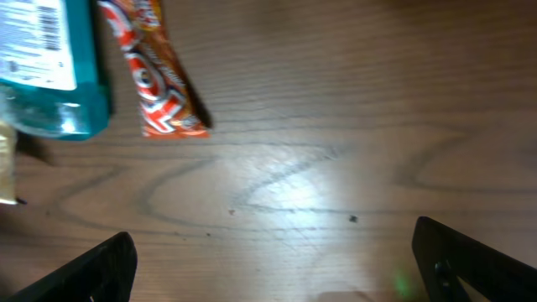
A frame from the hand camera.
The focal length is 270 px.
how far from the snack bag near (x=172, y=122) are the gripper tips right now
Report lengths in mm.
~130 mm

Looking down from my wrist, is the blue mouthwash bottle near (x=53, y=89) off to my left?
yes

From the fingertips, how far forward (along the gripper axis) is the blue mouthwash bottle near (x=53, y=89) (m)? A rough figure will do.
~0.11 m

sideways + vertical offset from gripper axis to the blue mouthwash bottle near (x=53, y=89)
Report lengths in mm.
left: 144 mm, up: 33 mm

